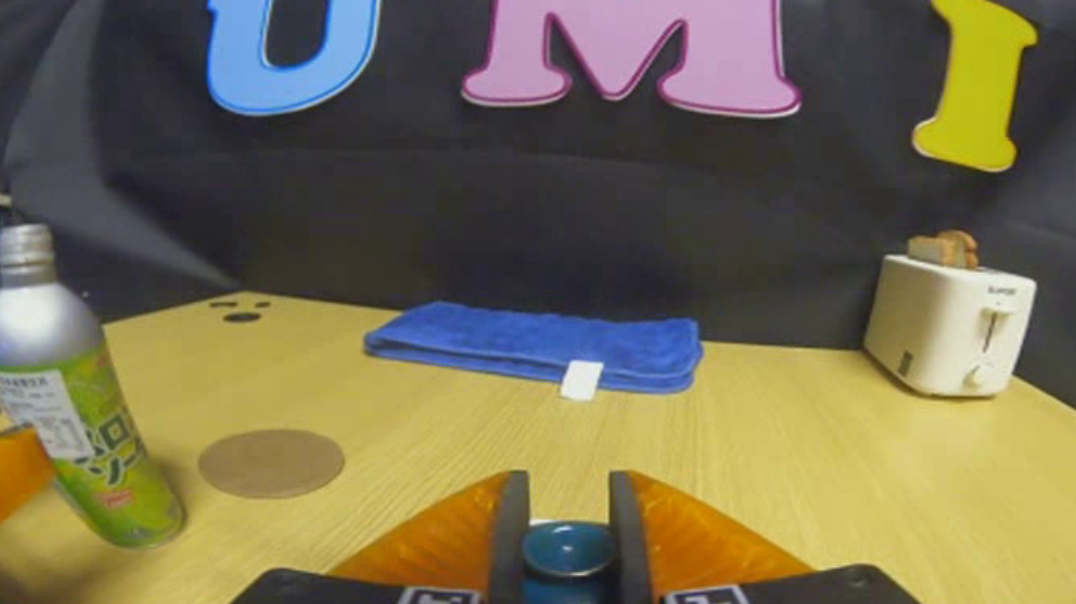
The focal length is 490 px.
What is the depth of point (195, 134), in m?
0.47
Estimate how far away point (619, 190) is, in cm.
51.7
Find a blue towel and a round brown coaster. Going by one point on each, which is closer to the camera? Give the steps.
Blue towel: at (440, 335), depth ~ 49.4 cm
Round brown coaster: at (270, 462), depth ~ 24.7 cm
Comparison: 24.7 < 49.4
Answer: round brown coaster
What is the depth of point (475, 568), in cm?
8.6
